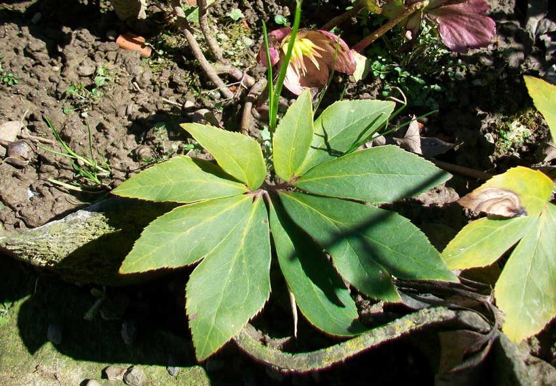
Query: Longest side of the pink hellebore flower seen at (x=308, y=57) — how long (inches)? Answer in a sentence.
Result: Lengthwise, the pink hellebore flower seen at (x=308, y=57) comes in at around 2.9 inches.
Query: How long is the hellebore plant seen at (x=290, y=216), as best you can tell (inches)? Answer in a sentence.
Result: Based on the photo, the length of the hellebore plant seen at (x=290, y=216) is estimated at 8.1 inches.
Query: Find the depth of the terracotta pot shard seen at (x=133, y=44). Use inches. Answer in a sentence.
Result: The image puts the terracotta pot shard seen at (x=133, y=44) at a depth of 21.0 inches.
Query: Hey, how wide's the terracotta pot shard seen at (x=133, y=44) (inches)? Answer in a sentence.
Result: Edge to edge, the terracotta pot shard seen at (x=133, y=44) spans 0.6 inches.
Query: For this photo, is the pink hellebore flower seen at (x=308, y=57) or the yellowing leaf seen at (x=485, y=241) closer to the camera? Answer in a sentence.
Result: Between the pink hellebore flower seen at (x=308, y=57) and the yellowing leaf seen at (x=485, y=241), the one more in the foreground is the yellowing leaf.
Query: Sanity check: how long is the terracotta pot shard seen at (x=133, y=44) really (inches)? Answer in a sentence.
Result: Physically, the terracotta pot shard seen at (x=133, y=44) is about 1.3 inches in length.
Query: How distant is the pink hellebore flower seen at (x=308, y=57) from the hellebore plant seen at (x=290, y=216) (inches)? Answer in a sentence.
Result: Between the hellebore plant seen at (x=290, y=216) and the pink hellebore flower seen at (x=308, y=57), the distance is 5.7 inches.
